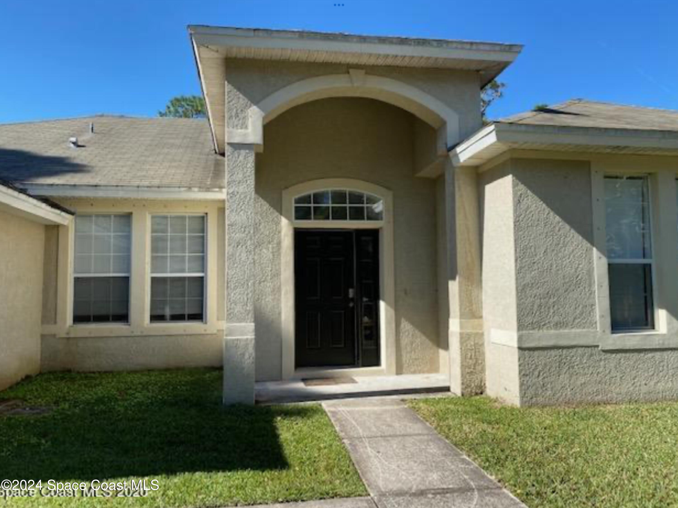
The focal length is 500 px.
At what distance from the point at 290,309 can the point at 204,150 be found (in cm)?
518

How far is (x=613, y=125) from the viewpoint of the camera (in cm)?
624

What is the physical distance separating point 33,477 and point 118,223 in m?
5.74

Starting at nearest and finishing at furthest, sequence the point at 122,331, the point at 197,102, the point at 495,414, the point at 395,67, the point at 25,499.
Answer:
the point at 25,499
the point at 495,414
the point at 395,67
the point at 122,331
the point at 197,102

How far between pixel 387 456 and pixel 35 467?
9.57 feet

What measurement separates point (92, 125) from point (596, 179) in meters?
11.1

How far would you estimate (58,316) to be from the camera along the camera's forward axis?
8500 millimetres

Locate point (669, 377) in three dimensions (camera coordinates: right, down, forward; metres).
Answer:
(4.16, 1.55, 6.23)

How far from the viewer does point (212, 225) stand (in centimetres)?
892

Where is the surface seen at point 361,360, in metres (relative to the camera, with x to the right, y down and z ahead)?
(0.37, 1.71, 8.00)

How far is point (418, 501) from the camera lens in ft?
11.6

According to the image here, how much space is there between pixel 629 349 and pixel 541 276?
1.47 m

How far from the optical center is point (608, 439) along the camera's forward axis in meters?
4.69

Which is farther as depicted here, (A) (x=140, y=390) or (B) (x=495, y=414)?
(A) (x=140, y=390)

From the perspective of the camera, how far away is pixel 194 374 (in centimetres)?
812

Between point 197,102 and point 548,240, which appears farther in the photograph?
point 197,102

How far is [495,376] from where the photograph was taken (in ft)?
20.7

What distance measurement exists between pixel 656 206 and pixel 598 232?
101 centimetres

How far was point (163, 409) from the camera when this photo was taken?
5.90 meters

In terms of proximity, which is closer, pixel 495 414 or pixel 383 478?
pixel 383 478

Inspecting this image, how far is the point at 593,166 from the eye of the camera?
6219mm

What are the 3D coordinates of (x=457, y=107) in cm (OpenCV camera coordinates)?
(163, -200, 678)

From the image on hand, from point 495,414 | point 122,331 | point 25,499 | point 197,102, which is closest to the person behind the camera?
point 25,499
